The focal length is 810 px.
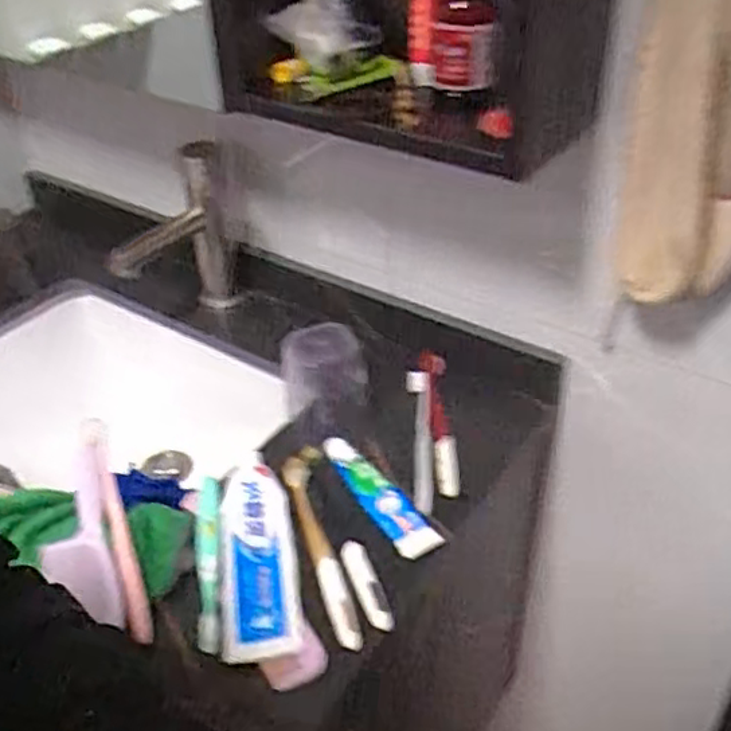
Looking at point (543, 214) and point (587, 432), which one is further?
point (543, 214)

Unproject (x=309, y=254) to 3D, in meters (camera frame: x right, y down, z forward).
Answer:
(-0.059, -0.118, 0.859)

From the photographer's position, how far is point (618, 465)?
0.751m

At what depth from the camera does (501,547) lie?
2.845 ft

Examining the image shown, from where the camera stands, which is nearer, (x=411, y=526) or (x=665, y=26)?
(x=665, y=26)

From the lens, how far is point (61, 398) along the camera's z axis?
38.93 inches

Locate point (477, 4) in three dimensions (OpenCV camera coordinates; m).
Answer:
(0.074, -0.237, 0.528)

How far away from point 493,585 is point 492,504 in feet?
0.347

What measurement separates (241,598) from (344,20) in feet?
1.439

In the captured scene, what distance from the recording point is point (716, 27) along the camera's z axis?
493 millimetres

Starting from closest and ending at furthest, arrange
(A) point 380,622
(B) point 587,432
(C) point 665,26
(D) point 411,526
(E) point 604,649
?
(C) point 665,26 < (A) point 380,622 < (D) point 411,526 < (B) point 587,432 < (E) point 604,649

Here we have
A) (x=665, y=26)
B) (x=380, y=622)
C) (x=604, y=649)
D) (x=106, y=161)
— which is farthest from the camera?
(x=106, y=161)

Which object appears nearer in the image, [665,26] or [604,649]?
[665,26]

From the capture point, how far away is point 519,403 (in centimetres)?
75.9

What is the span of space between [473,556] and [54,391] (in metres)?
0.538

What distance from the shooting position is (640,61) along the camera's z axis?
1.753 feet

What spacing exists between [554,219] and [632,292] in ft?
0.920

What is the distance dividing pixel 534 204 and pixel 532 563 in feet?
1.249

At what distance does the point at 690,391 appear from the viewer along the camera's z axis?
667 millimetres

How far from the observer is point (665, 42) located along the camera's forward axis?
0.520 metres

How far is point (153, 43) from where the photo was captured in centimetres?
105.5

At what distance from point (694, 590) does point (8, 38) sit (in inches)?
36.36

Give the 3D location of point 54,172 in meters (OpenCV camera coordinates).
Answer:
(-0.384, -0.238, 0.998)
